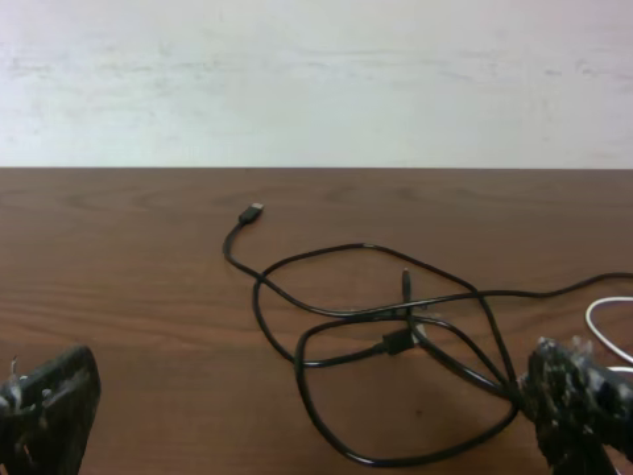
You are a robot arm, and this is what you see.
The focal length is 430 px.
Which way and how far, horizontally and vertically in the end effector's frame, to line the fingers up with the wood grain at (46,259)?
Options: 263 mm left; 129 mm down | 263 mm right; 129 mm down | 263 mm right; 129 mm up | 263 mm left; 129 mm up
263 mm left; 129 mm down
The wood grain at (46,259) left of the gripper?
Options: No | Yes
Yes
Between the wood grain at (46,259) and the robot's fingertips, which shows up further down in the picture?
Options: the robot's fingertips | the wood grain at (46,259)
the robot's fingertips
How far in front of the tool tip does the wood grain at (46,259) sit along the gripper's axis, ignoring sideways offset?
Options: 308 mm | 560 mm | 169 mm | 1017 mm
308 mm
